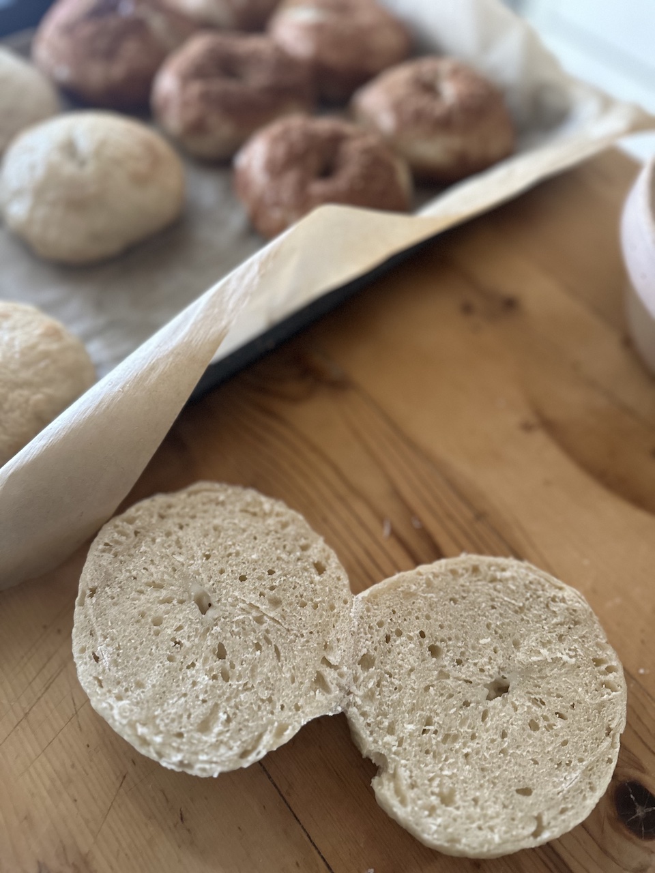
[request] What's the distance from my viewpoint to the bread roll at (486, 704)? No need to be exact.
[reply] 12 inches
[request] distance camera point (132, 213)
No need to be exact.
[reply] 17 inches
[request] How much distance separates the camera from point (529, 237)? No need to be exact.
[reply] 18 inches
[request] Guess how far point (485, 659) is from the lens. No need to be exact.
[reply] 13 inches
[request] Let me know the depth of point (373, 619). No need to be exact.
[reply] 13 inches
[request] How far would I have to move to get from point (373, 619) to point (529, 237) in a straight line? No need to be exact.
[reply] 9 inches
